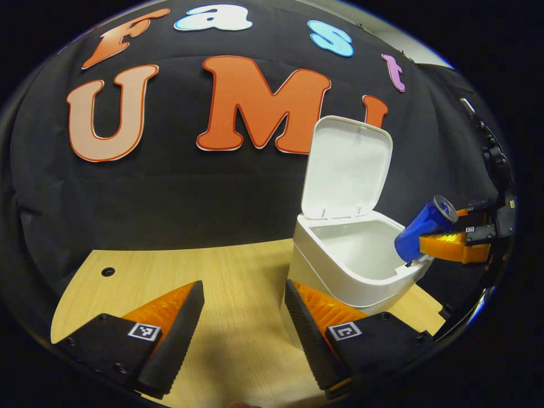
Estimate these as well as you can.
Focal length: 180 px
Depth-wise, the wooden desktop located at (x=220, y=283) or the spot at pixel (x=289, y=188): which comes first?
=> the wooden desktop located at (x=220, y=283)
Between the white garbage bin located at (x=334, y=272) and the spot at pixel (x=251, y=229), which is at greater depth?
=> the spot at pixel (x=251, y=229)
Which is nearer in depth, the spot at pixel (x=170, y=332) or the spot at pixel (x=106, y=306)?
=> the spot at pixel (x=170, y=332)
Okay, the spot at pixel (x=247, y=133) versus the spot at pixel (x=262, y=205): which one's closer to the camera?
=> the spot at pixel (x=247, y=133)
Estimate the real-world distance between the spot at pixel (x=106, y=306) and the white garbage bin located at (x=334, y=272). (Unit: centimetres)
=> about 52.2 cm
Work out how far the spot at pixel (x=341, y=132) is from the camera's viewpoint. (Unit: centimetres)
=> about 25.7 cm
